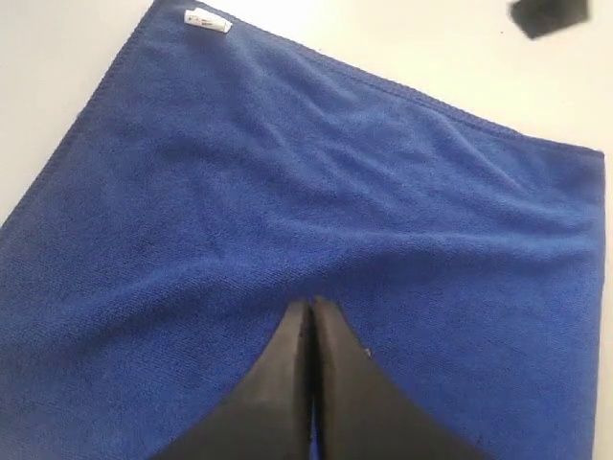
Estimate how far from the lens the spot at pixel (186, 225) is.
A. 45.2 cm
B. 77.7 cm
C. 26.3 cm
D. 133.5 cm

C. 26.3 cm

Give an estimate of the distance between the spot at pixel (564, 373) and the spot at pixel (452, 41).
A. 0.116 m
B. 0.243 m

B. 0.243 m

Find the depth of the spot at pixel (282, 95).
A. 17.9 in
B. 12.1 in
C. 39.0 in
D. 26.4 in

B. 12.1 in

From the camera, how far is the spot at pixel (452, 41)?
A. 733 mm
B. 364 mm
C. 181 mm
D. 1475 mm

B. 364 mm

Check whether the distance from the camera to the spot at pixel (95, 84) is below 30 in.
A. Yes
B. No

A. Yes

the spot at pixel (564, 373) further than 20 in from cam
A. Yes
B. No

B. No

